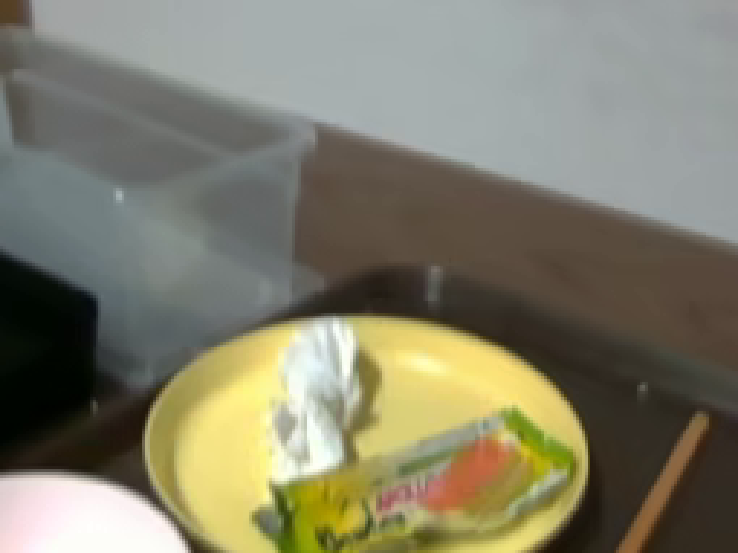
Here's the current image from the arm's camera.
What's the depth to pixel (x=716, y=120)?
~60.6 cm.
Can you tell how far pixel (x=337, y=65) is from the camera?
~78.1 cm.
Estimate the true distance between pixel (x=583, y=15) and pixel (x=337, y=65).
~22.1 cm.
